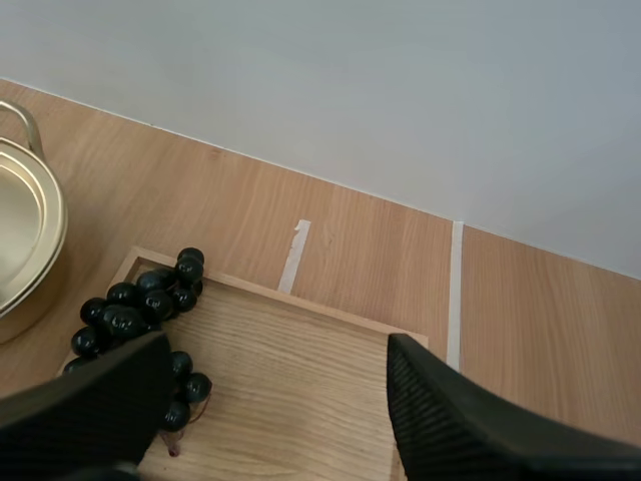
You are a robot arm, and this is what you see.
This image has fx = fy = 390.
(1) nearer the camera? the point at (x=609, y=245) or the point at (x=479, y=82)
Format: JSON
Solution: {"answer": "point at (x=479, y=82)"}
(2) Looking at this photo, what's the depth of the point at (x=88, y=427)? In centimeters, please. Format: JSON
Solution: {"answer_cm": 7.6}
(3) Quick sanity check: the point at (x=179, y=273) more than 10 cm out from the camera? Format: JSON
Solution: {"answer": true}
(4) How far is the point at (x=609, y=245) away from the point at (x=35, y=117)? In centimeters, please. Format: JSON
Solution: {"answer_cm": 61.4}
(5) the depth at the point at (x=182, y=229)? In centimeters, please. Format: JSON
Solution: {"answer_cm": 36.3}
